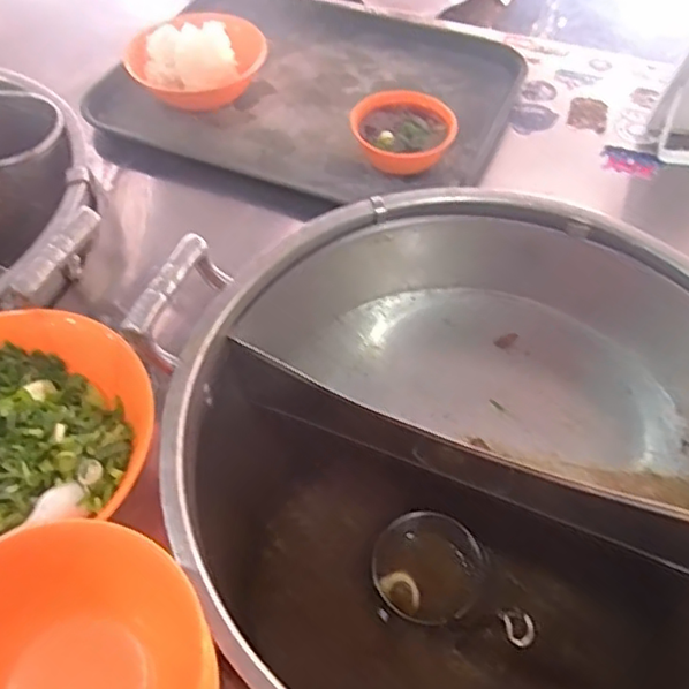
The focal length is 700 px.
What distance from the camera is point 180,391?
50.2 centimetres

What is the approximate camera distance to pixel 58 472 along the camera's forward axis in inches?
18.91

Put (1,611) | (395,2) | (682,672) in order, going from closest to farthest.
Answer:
(1,611) → (682,672) → (395,2)

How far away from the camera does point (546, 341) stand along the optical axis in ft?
2.257

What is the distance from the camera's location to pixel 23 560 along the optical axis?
1.221ft

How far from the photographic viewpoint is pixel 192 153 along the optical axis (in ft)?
2.437

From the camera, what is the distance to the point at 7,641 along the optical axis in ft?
1.183

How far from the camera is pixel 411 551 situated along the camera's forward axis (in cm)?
76.0

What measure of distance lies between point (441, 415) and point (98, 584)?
35.7 centimetres

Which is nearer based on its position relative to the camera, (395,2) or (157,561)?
(157,561)

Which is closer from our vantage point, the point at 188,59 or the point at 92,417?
the point at 92,417

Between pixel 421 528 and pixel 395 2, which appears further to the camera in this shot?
pixel 395 2

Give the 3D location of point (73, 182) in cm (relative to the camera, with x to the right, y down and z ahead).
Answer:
(-25.5, -15.2, 65.5)

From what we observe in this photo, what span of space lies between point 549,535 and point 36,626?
0.568m

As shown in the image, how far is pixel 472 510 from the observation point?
803mm

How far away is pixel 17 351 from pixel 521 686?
1.891 feet

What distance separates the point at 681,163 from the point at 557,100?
161 millimetres

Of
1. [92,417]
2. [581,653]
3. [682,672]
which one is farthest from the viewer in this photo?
[581,653]

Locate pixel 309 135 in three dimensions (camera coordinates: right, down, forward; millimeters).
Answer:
(-39, -233, 778)

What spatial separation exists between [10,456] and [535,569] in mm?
552

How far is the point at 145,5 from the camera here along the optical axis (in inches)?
42.08

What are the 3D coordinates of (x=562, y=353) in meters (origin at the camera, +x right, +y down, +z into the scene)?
(0.214, 0.008, 0.684)

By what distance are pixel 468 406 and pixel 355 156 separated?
30.1cm
